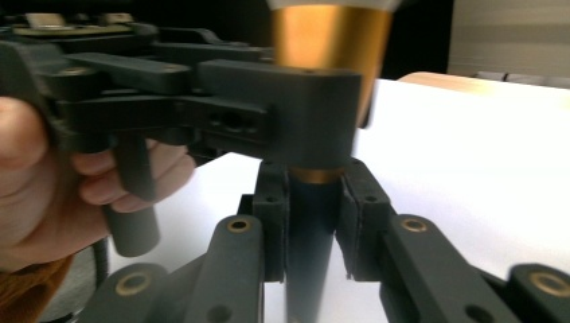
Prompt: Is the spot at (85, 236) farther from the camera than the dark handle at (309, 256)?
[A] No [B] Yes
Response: B

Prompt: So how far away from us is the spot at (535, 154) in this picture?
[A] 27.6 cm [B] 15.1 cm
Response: A

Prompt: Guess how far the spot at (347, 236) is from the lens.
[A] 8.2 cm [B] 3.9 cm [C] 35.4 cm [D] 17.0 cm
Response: A

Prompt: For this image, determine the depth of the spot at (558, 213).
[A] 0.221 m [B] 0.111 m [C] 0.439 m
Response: A

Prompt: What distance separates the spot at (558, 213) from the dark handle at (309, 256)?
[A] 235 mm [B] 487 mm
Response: A

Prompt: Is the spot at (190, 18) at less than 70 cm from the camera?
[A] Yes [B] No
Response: B

